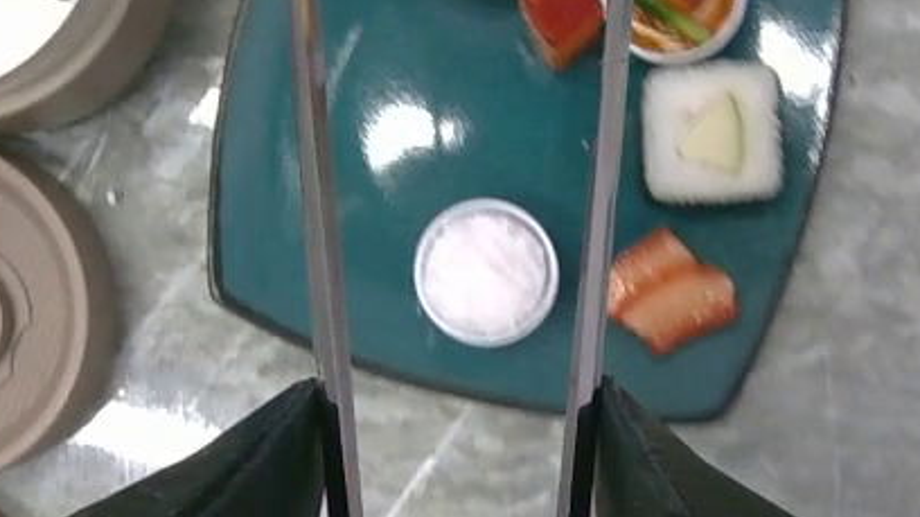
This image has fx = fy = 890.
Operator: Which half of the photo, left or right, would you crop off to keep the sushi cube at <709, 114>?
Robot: left
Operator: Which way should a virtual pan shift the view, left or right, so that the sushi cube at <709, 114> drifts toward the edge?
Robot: left
